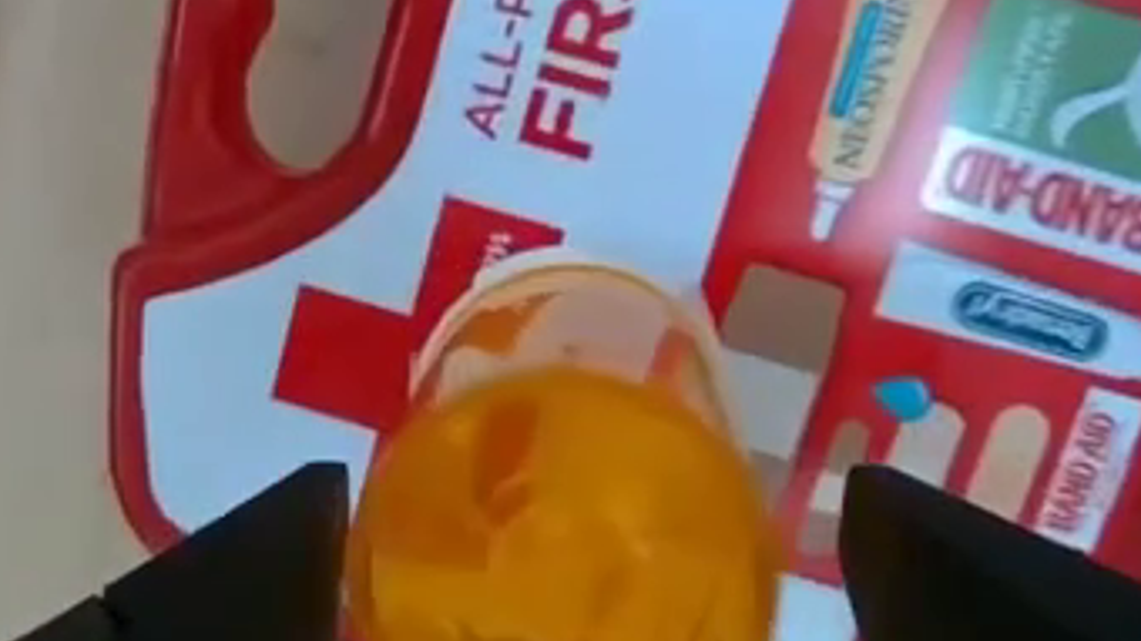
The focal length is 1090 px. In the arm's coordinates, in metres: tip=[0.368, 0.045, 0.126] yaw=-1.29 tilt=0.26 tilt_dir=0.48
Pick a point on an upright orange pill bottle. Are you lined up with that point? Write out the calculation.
Upright orange pill bottle: pixel (562, 562)
Going straight down, the gripper lands at: (599, 506)
Error right in the image ≈ -0.004 m
Error up in the image ≈ -0.001 m
Image right, in the arm's axes = (cos(yaw), sin(yaw)) = (cos(-1.29), sin(-1.29)) = (0.277, -0.961)
Image up, in the arm's axes = (-sin(yaw), cos(yaw)) = (0.961, 0.277)
Move = error right · image right + error up · image up = -0.004 · (0.277, -0.961) + (-0.001) · (0.961, 0.277) = (-0.002, 0.004) m
New position = tip + move = (0.368, 0.045) + (-0.002, 0.004) = (0.366, 0.049) m
Distance to move = √((-0.002)² + 0.004²) = 0.004 m
Lined up (within 0.02 m)? 0.004 < 0.02, so yes
